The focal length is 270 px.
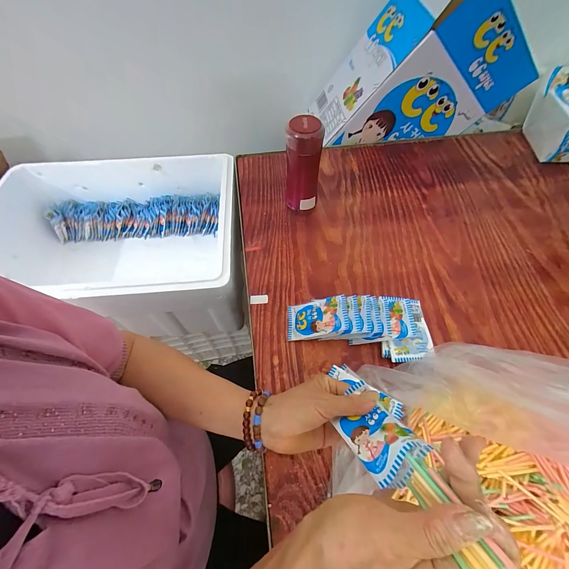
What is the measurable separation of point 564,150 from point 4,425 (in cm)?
108.4

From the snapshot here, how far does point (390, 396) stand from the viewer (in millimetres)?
380

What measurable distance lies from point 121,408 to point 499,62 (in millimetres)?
938

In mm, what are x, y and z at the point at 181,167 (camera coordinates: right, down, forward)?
(-272, -310, 708)

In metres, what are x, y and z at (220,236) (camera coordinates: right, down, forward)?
(-0.187, -0.143, 0.790)

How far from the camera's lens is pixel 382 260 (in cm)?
53.9

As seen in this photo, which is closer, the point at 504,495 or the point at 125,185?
the point at 504,495

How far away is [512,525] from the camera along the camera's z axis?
0.302m

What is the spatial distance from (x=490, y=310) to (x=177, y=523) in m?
0.547

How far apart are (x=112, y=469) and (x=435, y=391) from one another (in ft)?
1.199

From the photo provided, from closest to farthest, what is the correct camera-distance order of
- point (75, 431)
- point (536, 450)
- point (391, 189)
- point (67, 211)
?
point (75, 431) → point (536, 450) → point (391, 189) → point (67, 211)

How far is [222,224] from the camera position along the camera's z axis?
0.768 meters

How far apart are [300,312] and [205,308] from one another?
209 mm

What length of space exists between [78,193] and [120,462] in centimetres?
80.1

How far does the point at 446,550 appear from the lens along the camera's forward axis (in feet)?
0.518

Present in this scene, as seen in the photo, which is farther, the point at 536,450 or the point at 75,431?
the point at 536,450

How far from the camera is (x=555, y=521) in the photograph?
28.5cm

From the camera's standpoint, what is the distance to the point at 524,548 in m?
0.291

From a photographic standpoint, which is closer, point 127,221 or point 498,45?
point 498,45

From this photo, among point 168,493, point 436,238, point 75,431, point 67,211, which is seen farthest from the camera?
point 67,211

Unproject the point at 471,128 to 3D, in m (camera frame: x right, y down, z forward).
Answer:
(0.582, -0.486, 0.837)

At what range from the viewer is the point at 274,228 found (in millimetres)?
596

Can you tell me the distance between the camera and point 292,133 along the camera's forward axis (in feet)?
1.483
